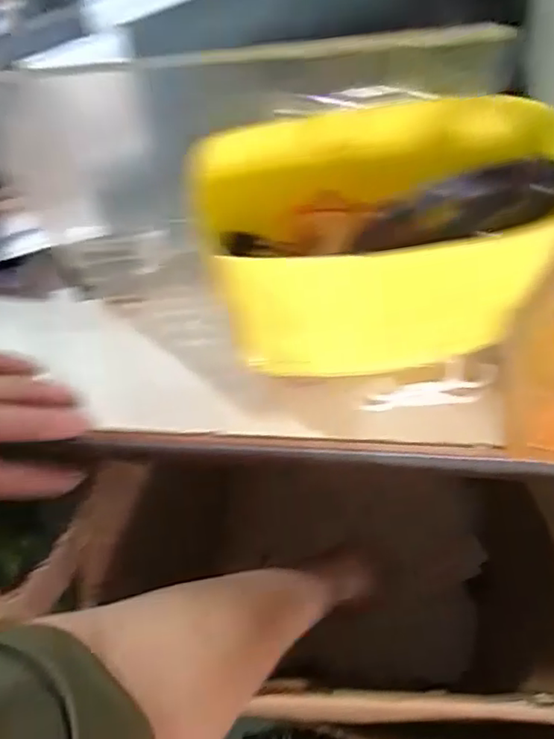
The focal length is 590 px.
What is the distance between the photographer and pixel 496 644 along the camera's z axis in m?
0.681

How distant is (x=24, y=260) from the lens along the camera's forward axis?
0.359 m

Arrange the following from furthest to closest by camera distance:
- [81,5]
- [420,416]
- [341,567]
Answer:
1. [341,567]
2. [81,5]
3. [420,416]

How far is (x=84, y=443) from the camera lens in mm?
337

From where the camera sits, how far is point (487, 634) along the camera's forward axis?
27.24 inches

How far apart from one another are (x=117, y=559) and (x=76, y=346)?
194 mm

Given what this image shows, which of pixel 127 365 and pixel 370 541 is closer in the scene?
pixel 127 365

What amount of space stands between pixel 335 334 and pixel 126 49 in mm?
252

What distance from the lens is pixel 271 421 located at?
12.59 inches

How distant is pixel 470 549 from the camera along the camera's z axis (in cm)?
74.2

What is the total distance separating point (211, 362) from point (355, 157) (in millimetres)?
138

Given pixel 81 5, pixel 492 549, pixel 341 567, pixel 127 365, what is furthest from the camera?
pixel 492 549

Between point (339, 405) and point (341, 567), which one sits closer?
point (339, 405)

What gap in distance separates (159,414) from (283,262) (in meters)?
0.145

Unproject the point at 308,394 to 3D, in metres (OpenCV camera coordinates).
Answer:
(0.018, 0.015, 0.324)

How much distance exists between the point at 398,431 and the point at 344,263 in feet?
0.412

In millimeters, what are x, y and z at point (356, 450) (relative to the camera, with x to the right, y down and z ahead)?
(45, 46, 324)

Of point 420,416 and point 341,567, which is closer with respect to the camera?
point 420,416

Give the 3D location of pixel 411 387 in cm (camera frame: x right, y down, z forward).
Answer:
(7.4, 1.1, 31.9)

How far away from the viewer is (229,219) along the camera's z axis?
0.876ft

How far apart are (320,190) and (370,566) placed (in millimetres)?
635

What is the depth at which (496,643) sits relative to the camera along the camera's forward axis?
0.681 meters

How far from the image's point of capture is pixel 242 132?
240 millimetres
